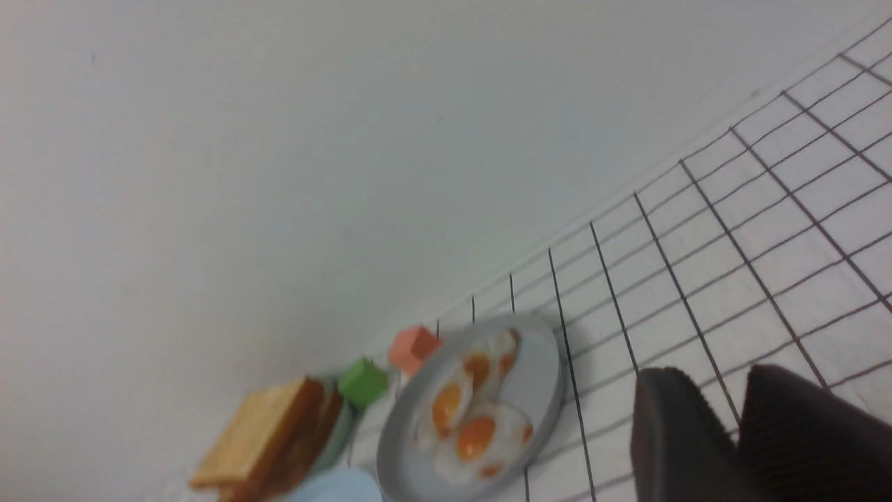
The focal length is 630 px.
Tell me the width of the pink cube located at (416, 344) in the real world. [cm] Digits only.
4.8
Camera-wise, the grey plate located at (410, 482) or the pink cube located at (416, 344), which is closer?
grey plate
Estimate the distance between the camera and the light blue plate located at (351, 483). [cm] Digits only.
55.2
